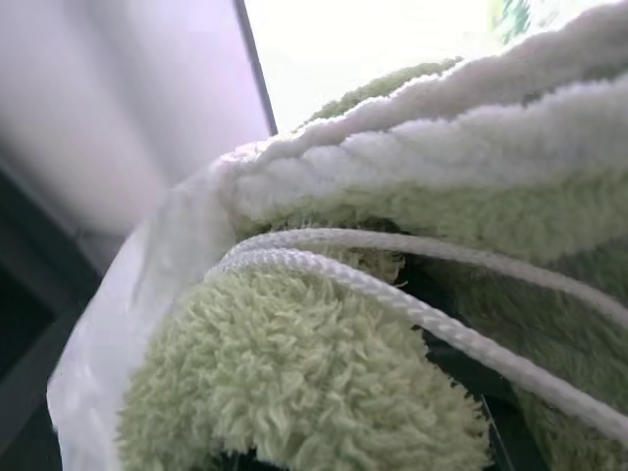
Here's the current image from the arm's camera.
Q1. What depth would a depth sensor at the camera report for the point at (459, 250)?
A1. 0.068 m.

Q2. Checking: how far is the point at (494, 147) from my camera right now?
A2. 0.063 m.

Q3. What is the depth value of the point at (128, 444)?
A3. 0.065 m.

Q4. How far off is the point at (494, 147) from the point at (459, 250)?
A4. 0.018 m.

Q5. From this vantage point, how far off is the point at (263, 178)?
A5. 0.080 m.

Q6. I'd like the distance from the camera to the point at (571, 129).
A6. 0.066 m.

Q7. How far from the camera would you say the point at (296, 174) is?
A7. 0.073 m.

Q8. Can you tell how far the point at (583, 95) is from the camera?
A8. 0.065 m.

